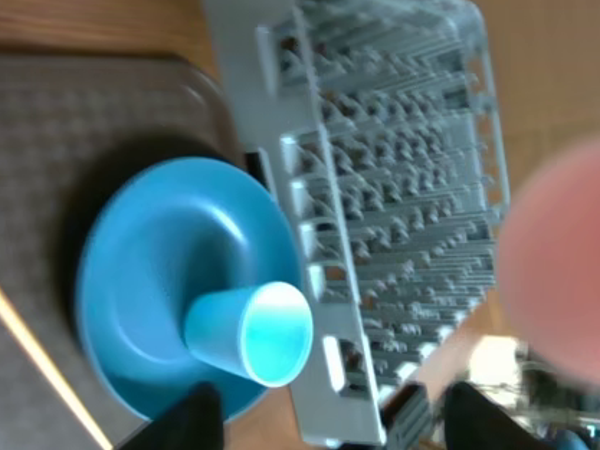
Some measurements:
How far left/right must the TCP travel to sit in line with the round blue plate near <190, 233>? Roughly is fine. Left by 12 cm
In the direction the gripper is pointing, how far off is the round blue plate near <190, 233>? Roughly is fine. 28 cm
